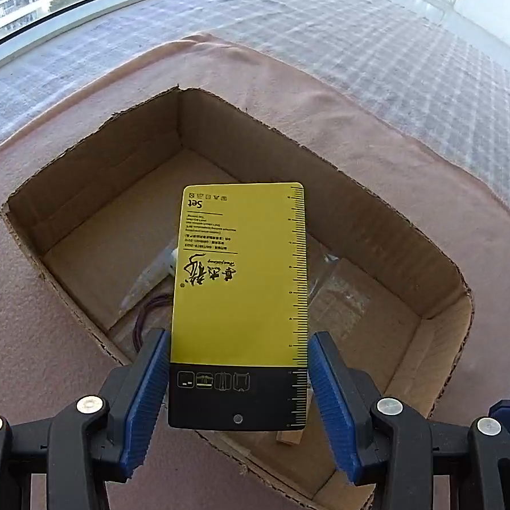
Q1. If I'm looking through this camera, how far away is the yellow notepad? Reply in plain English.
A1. The estimated depth of the yellow notepad from the camera is 4.5 inches.

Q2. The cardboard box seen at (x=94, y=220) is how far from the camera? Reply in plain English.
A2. The range from the camera to the cardboard box seen at (x=94, y=220) is 9.9 inches.

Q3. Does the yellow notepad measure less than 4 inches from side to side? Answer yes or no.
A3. Yes

